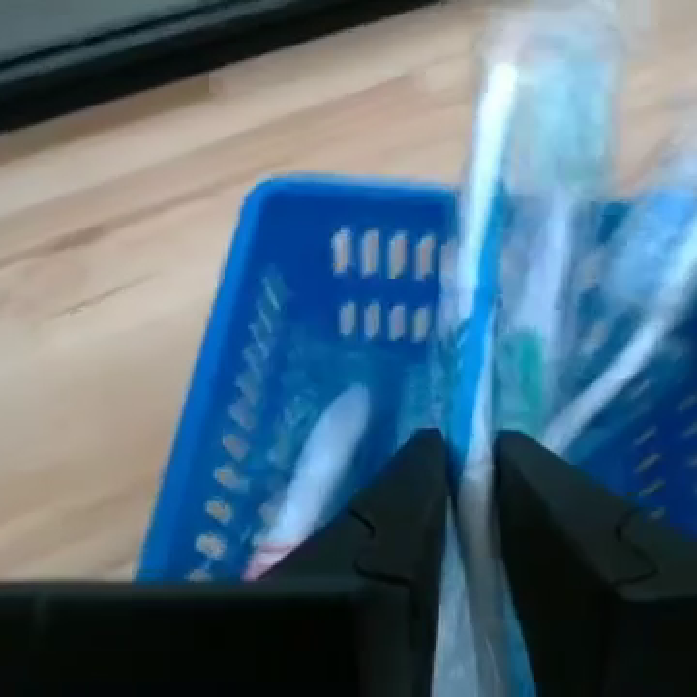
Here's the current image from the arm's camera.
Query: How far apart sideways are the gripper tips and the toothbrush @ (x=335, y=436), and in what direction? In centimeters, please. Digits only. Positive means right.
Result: -3.0
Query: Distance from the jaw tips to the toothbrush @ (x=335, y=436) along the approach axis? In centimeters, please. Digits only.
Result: 4.6
